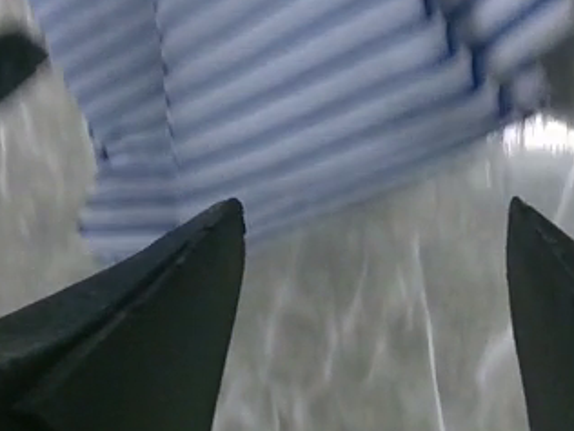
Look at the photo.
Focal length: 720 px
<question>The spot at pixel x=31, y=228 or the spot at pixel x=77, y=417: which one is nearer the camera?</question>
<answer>the spot at pixel x=77, y=417</answer>
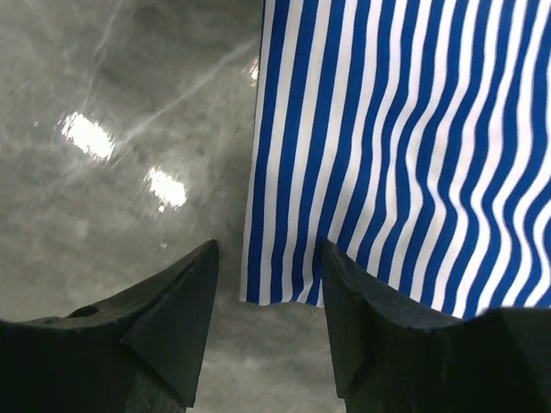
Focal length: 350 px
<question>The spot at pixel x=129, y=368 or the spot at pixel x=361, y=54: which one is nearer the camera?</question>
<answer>the spot at pixel x=129, y=368</answer>
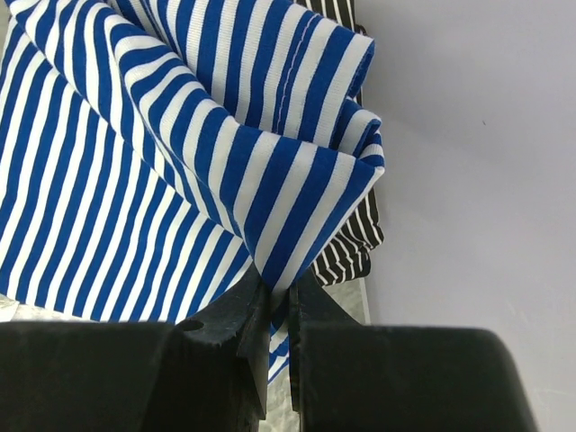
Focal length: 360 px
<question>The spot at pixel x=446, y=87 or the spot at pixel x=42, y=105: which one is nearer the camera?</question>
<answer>the spot at pixel x=42, y=105</answer>
